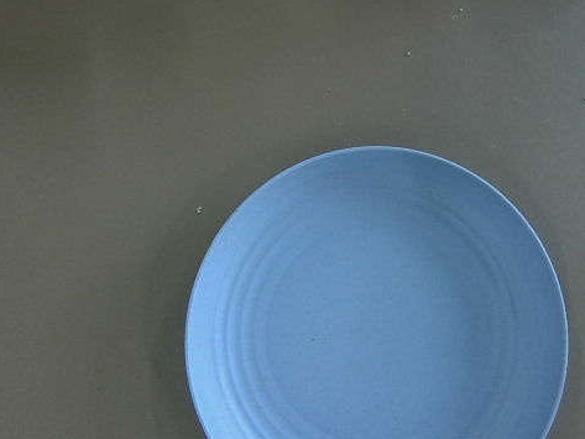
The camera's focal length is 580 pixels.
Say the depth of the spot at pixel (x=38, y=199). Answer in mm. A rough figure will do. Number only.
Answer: 351
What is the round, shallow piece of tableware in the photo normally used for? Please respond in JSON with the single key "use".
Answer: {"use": "holding or serving food"}
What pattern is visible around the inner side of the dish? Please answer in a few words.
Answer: Concentric rings or ridges
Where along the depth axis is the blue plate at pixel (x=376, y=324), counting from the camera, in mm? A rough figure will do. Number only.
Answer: 352
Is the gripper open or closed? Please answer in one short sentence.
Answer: The gripper is not visible in this photo, so its state cannot be determined.
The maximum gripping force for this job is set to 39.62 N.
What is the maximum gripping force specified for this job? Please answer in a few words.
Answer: 39.62 N
